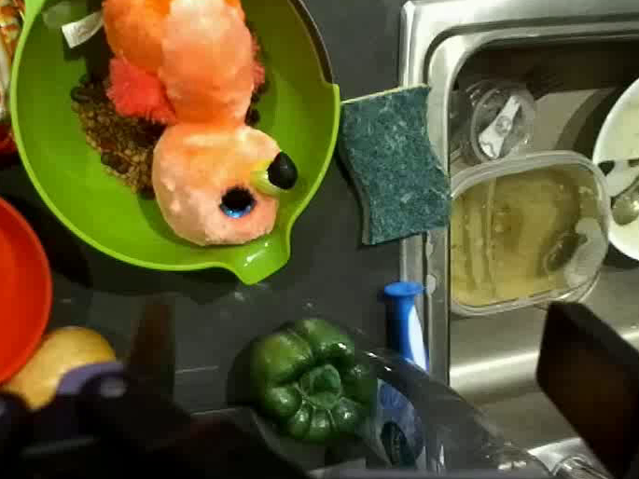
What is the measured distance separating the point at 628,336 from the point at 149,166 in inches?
25.13

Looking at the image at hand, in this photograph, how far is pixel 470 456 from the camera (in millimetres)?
423

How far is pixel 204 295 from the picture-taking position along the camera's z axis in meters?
0.490

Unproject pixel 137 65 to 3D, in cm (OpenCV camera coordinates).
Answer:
(-9.9, -9.5, 36.7)

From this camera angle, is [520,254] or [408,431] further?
[520,254]

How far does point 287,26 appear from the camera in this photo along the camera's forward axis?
1.353 ft

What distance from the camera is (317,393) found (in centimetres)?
45.6

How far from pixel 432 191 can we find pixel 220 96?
210mm

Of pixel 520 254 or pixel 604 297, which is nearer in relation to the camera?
pixel 520 254

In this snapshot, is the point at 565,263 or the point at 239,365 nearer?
the point at 239,365

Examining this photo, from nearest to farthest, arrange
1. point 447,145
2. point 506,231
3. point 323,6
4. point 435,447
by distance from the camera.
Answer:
point 435,447 < point 323,6 < point 447,145 < point 506,231

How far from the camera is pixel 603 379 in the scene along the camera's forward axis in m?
0.142

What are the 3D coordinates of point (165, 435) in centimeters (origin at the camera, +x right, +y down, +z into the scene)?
(-2.2, 2.8, 9.4)

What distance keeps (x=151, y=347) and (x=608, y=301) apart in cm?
77.8

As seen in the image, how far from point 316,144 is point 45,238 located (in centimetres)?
18.8

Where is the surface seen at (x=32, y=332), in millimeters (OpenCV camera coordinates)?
(-174, 56, 397)

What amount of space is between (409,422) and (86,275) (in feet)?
0.780

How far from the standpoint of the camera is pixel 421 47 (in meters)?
0.520

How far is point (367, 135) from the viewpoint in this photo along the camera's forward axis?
49.6cm

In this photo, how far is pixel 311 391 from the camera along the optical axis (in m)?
0.455

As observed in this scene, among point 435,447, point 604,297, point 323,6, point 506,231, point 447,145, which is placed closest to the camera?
point 435,447

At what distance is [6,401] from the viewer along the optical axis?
0.103 metres

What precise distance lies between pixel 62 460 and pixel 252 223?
0.292 m
